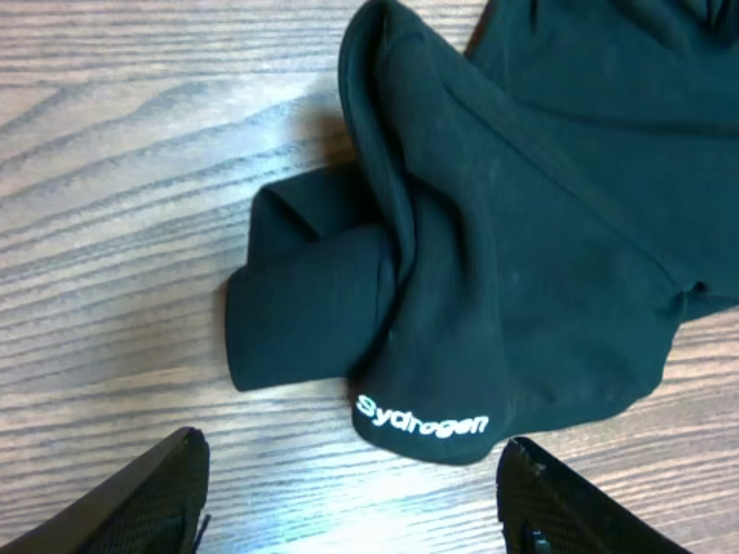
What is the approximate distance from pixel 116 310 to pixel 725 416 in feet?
1.020

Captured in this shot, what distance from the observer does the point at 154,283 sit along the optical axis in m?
0.204

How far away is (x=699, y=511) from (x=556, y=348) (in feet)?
0.494

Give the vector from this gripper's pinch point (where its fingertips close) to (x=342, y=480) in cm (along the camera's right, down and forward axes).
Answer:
(-0.9, 5.7, 12.7)

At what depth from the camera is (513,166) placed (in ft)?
0.625

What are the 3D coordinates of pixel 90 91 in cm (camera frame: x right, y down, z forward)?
(-11.3, -7.5, 19.9)

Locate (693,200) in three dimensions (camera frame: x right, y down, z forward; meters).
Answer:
(0.162, -0.038, 0.251)

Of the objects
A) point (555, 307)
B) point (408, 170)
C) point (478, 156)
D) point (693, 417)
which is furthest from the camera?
point (693, 417)

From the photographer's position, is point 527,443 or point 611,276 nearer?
point 527,443

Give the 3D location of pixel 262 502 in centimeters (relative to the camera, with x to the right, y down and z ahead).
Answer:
(-4.6, 9.8, 21.4)

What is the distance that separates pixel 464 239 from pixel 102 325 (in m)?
0.147

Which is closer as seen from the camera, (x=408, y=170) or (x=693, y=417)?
(x=408, y=170)

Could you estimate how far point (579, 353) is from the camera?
210 mm

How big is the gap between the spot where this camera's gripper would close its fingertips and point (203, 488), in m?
0.030

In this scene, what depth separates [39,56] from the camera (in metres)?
0.195

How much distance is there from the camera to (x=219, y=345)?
0.210 m

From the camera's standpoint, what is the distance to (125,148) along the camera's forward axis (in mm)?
202

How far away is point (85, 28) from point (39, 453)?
172 millimetres

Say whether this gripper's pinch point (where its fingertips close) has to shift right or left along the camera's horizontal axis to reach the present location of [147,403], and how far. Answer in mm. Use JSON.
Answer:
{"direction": "left", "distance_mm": 89}

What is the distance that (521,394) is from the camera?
0.210 meters

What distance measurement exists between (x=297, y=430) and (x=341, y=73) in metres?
0.147

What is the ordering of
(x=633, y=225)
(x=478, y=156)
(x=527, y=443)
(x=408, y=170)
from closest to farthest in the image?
(x=527, y=443) → (x=408, y=170) → (x=478, y=156) → (x=633, y=225)

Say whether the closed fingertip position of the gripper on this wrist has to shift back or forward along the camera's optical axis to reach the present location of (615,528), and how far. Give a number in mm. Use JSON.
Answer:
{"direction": "back", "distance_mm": 35}

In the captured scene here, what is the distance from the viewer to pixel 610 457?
10.05 inches

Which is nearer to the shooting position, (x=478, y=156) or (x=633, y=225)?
(x=478, y=156)

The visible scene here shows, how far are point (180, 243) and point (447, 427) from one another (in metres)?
0.130

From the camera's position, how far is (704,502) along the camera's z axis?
0.881 feet
